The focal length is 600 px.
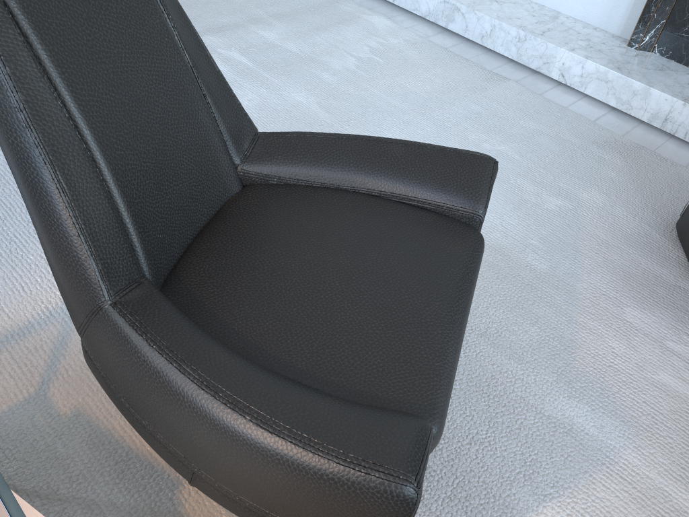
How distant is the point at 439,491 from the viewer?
3.83ft

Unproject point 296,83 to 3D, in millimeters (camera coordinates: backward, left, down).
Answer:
(-2333, 188, -590)

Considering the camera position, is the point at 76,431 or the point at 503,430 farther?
the point at 503,430

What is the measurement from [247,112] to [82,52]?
4.17ft

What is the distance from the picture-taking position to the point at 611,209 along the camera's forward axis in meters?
1.94

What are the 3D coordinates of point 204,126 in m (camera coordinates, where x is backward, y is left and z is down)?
(-1.13, 0.27, -0.21)

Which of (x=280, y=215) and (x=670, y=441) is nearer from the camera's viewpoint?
(x=280, y=215)

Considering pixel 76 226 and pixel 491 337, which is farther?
pixel 491 337

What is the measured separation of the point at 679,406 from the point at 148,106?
4.34ft

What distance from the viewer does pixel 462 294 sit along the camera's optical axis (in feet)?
3.56

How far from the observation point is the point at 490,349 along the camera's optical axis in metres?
1.45

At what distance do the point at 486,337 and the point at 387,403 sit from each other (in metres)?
0.64

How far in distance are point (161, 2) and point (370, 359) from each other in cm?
71

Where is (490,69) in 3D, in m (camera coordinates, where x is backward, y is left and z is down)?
(-2.65, -0.65, -0.73)

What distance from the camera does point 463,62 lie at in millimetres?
2668

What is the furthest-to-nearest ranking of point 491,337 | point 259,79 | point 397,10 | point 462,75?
point 397,10 > point 462,75 > point 259,79 > point 491,337

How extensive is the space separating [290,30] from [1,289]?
176 centimetres

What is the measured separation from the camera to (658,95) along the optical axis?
2.33 metres

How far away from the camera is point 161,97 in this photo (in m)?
1.03

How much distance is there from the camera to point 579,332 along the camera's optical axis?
1526 millimetres

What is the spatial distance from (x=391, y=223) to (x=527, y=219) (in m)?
0.82

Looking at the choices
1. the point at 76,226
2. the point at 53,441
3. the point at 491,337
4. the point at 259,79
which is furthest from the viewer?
the point at 259,79

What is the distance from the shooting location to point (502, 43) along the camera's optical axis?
272cm
